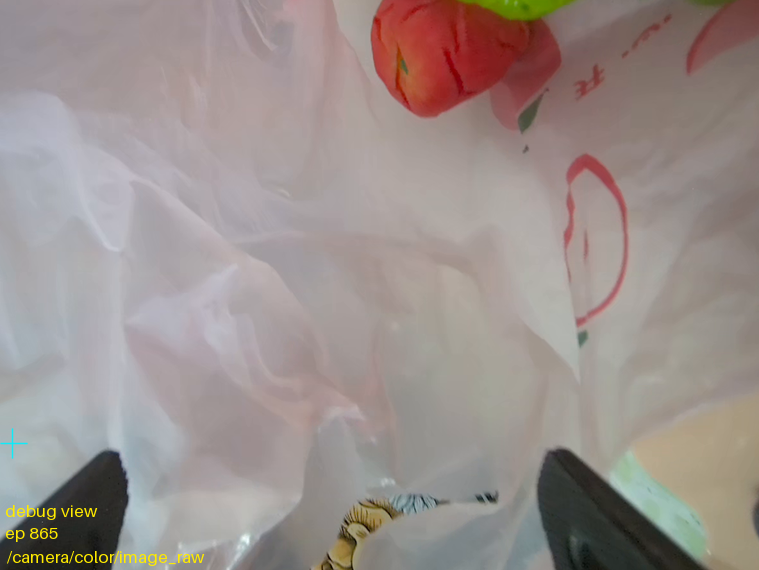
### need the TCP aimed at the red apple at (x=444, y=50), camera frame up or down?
Up.

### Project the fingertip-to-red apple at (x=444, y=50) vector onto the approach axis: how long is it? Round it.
6 in.

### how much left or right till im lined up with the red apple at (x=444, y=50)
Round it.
Right: 2 in.

